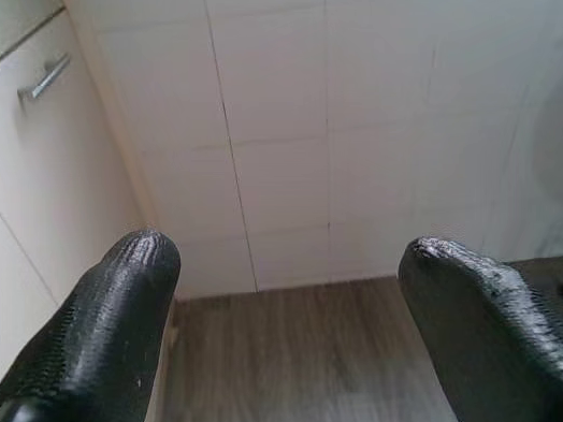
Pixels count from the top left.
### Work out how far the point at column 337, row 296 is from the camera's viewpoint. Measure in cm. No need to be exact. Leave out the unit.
112

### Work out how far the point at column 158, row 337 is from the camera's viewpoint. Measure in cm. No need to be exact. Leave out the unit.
9

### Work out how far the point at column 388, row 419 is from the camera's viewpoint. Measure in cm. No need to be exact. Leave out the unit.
88

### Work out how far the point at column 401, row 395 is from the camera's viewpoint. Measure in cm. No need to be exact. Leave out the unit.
91

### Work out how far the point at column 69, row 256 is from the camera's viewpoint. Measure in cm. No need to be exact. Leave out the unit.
58

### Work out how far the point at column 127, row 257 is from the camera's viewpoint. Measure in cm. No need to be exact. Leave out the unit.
8

